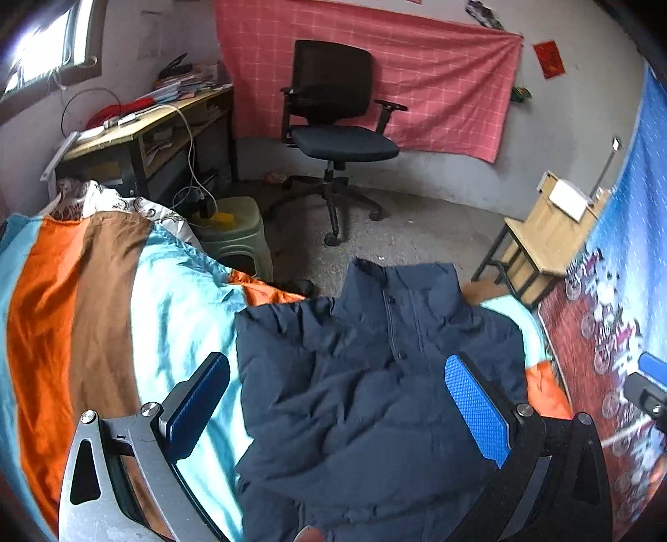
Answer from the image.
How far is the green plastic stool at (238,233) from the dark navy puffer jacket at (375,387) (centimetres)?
66.0 cm
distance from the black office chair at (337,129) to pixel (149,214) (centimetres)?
103.4 cm
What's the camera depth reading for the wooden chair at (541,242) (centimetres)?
92.2 cm
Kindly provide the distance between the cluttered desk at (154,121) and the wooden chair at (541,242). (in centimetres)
155.1 cm
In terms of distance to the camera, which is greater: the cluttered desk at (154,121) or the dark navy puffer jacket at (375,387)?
The cluttered desk
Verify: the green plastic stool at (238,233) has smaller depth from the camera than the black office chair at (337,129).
Yes
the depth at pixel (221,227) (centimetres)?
75.8 cm
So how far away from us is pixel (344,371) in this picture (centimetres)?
31.8 cm
